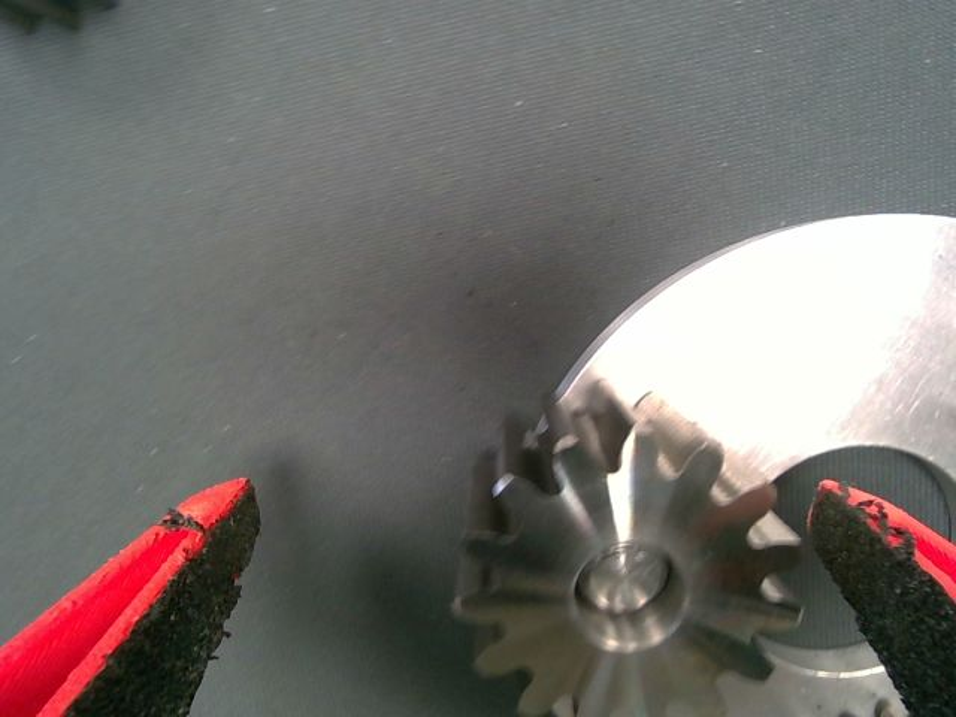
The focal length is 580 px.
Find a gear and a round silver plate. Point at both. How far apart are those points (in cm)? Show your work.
Gear: pixel (616, 586), depth ≈ 8.7 cm
Round silver plate: pixel (804, 342), depth ≈ 10.5 cm
Gap across the image ≈ 5.4 cm
Depth gap = 10.5 - 8.7 = 1.8 cm
Distance = sqrt(gap across the image^2 + depth gap^2) = sqrt(5.4^2 + 1.8^2) = 5.7 cm
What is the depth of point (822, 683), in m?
0.12
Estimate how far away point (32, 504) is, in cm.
12.1
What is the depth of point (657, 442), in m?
0.08
